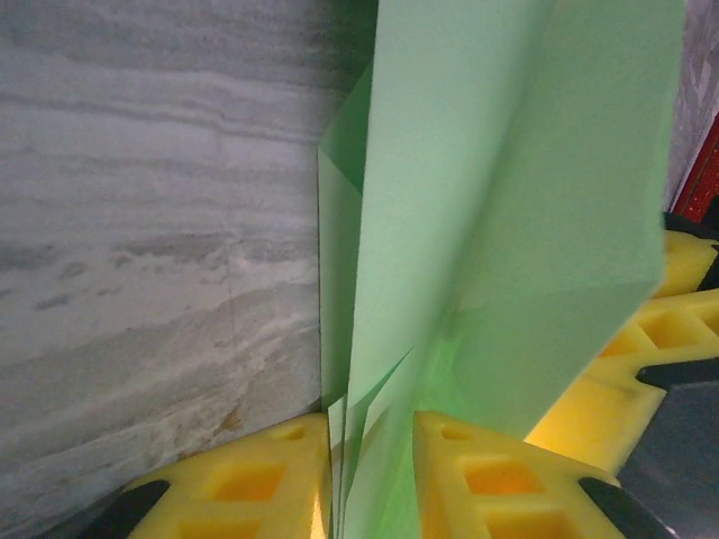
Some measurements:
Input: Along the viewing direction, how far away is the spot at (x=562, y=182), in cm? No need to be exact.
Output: 9 centimeters
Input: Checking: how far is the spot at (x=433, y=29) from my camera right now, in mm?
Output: 70 millimeters
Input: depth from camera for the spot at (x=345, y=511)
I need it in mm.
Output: 98 millimeters
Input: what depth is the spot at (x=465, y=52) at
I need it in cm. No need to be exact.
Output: 8 centimeters
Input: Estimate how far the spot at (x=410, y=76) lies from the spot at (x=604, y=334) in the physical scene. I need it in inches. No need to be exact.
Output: 2 inches
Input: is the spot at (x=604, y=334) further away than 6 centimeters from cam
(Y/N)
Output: Y
